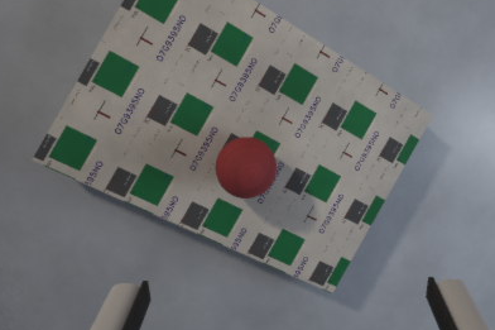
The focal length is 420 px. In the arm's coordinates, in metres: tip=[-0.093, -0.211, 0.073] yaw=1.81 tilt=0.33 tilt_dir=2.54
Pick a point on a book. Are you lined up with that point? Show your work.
Book: at (216, 90)
Spot straight below the gripper: (245, 196)
Error right in the picture: about -0.013 m
Error up in the picture: about 0.065 m
Picture right, in the arm's axes = (cos(yaw), sin(yaw)) = (cos(1.81), sin(1.81)) = (-0.237, 0.972)
Picture up, in the arm's axes = (-sin(yaw), cos(yaw)) = (-0.972, -0.237)
Move = error right * picture right + error up * picture up = -0.013 * (-0.237, 0.972) + 0.065 * (-0.972, -0.237) = (-0.060, -0.028) m
New position = tip + move = (-0.093, -0.211) + (-0.060, -0.028) = (-0.153, -0.239) m
Length of the move = sqrt((-0.060)^2 + (-0.028)^2) = 0.066 m
Lined up (within 0.02 m)? 0.066 >= 0.02, so no
